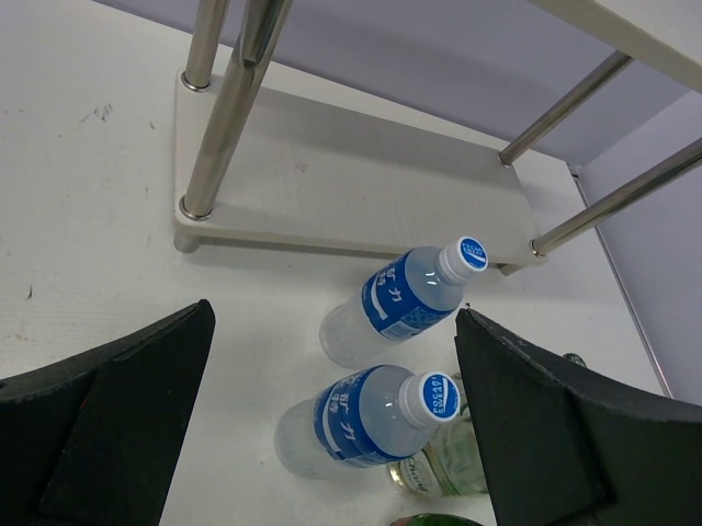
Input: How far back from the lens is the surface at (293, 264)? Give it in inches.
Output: The depth is 19 inches.
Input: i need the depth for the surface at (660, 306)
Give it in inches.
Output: 31 inches from the camera.
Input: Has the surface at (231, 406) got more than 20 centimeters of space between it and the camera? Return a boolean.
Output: True
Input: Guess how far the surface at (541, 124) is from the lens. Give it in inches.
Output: 24 inches, roughly.
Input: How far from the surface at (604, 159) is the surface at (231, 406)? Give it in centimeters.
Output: 93 centimeters or so.
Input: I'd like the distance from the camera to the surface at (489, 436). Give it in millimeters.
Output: I'd say 115 millimeters.
